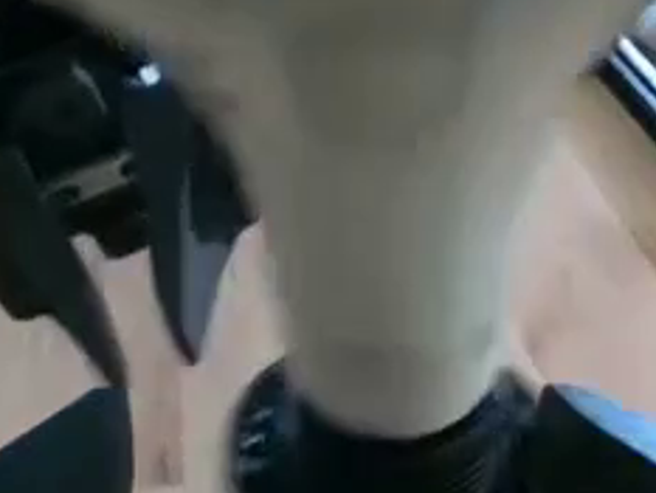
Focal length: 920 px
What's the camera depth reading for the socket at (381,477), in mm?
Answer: 110 mm
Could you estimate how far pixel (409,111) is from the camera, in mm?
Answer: 77 mm
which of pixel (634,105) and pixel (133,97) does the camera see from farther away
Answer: pixel (634,105)
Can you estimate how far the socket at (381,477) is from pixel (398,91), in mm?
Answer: 53 mm
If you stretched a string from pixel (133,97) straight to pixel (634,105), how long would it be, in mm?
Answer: 469 mm
